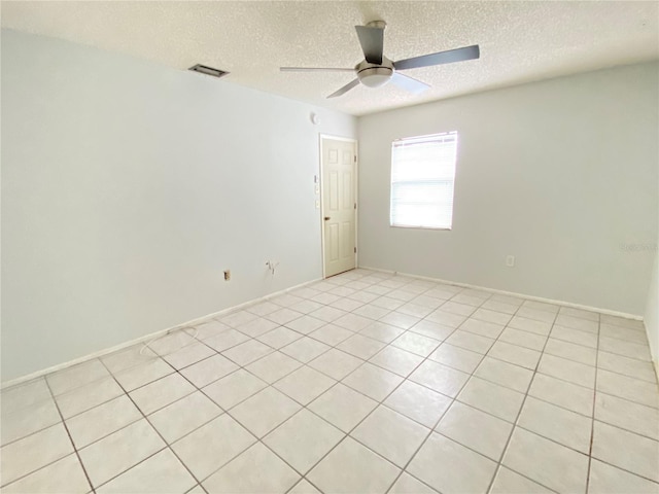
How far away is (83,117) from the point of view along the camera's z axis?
7.58 ft

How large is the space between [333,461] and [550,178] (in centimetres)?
342

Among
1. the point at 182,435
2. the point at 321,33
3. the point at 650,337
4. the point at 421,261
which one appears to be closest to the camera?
the point at 182,435

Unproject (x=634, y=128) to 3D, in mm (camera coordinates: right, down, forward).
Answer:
(2779, -1082, 2789)

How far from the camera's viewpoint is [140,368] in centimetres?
236

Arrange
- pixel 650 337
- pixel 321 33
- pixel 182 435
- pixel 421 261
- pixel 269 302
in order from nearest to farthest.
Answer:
pixel 182 435, pixel 321 33, pixel 650 337, pixel 269 302, pixel 421 261

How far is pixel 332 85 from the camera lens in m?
3.19

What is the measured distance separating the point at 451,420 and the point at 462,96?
3.54 metres

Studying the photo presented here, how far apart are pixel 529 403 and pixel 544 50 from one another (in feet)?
8.65

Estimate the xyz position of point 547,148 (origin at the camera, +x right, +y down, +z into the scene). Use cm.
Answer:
(230, -104, 324)

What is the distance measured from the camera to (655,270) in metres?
2.69

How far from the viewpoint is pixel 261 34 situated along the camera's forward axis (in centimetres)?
212

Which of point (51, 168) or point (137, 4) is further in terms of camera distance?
point (51, 168)

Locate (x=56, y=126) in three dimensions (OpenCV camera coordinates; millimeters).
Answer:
(-1962, -868, 2199)

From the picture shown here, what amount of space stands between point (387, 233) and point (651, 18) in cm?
324

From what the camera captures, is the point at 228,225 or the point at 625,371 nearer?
the point at 625,371

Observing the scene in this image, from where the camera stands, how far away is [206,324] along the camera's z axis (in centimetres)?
311

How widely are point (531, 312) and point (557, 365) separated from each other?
1.06m

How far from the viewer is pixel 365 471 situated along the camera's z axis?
1.48 m

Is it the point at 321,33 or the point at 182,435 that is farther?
the point at 321,33

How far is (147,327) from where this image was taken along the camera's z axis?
2.80 m

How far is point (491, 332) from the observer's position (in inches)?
111

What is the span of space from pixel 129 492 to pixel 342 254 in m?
3.78
